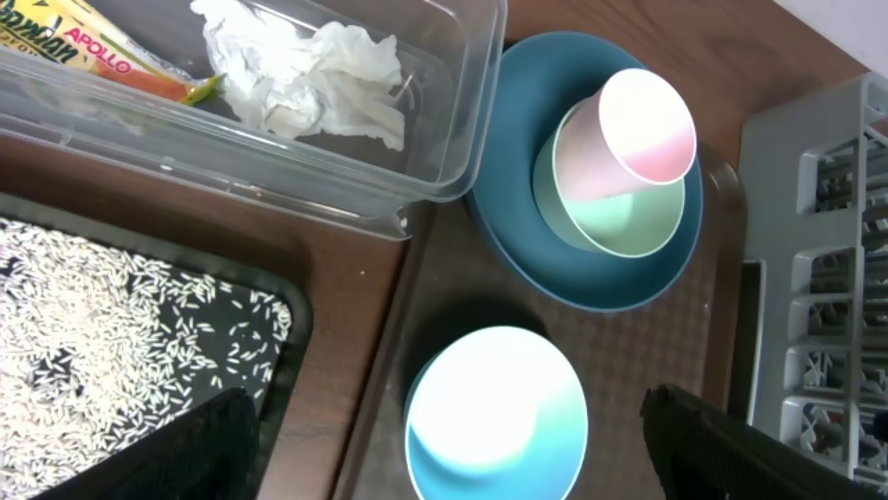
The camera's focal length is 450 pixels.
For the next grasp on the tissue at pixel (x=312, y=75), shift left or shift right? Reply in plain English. The lateral correction needed for the tissue at pixel (x=312, y=75) is to the left.
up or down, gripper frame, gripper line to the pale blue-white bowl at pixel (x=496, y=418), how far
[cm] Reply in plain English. To bring the jaws onto the pale blue-white bowl at pixel (x=496, y=418) vertically in the wrist view, the gripper should travel 16.7cm down.
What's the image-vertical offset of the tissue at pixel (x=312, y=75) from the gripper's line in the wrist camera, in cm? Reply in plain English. On the wrist cam picture, the tissue at pixel (x=312, y=75) is away from where the fingers aim, vertically, by 4.8cm up.
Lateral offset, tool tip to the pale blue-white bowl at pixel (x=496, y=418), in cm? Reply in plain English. Measured sideways from the fingers, the position of the pale blue-white bowl at pixel (x=496, y=418) is 3.4cm right.
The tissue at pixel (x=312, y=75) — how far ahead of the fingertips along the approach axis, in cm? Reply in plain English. Measured along the approach axis, the fingertips are short of the tissue at pixel (x=312, y=75) by 21.7cm.
